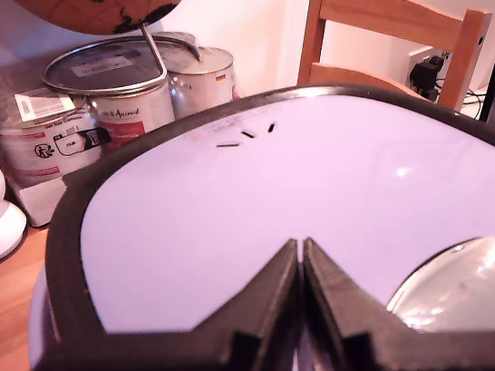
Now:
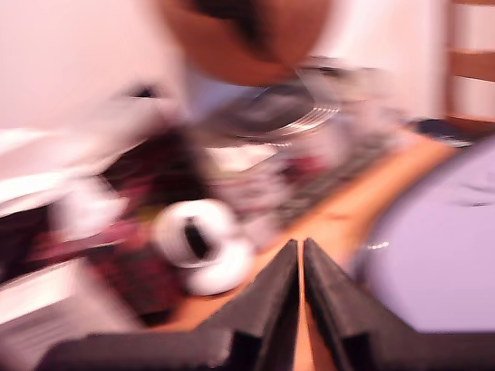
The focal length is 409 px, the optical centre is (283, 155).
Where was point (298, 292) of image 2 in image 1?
on the gripper
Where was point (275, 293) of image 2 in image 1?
on the gripper
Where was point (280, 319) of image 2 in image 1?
on the gripper
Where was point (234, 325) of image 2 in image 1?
on the gripper
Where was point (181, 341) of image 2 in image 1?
on the gripper
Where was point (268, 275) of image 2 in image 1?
on the gripper
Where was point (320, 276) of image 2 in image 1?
on the gripper
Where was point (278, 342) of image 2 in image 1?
on the gripper
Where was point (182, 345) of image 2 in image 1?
on the gripper
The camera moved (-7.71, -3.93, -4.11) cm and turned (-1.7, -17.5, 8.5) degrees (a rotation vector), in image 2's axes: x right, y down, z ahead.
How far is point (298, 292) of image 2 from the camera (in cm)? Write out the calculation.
Same point in image 1: it moves with the camera, so can't triangulate
Depth by eye ≈ 11.7 cm
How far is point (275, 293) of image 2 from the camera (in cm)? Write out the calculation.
Same point in image 1: it moves with the camera, so can't triangulate
Depth by eye ≈ 9.4 cm
